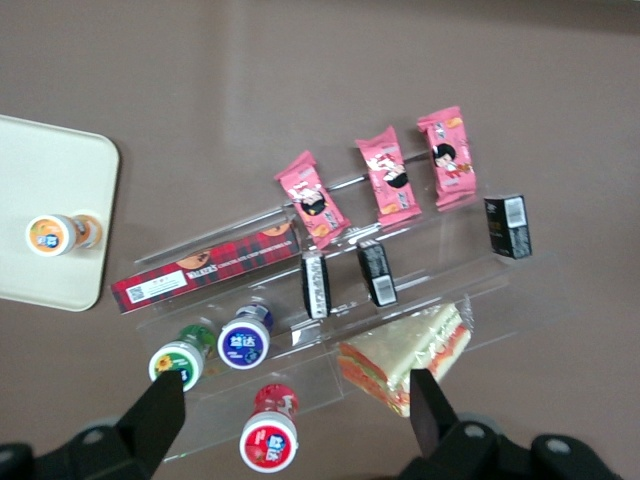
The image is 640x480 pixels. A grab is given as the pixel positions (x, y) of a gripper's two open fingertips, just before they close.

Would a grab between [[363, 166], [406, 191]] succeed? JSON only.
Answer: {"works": false, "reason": "too_narrow"}

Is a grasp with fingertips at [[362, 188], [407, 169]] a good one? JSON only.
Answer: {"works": true}

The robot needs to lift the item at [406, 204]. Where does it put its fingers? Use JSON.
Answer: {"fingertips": [[361, 187], [407, 171]]}

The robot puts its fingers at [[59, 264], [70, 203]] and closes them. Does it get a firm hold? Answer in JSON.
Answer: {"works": true}

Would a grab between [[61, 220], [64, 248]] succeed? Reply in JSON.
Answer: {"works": false, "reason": "too_narrow"}

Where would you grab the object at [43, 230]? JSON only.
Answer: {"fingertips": [[58, 207], [68, 260]]}

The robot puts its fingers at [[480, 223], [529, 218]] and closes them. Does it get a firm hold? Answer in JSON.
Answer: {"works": true}

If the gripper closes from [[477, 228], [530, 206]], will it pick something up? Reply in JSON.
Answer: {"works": true}

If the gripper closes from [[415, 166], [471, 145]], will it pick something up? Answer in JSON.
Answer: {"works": true}

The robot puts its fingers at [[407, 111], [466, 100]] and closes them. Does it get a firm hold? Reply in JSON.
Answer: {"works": false, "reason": "slips"}

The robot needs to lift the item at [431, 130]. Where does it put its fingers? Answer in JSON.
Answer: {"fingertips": [[415, 165], [474, 158]]}

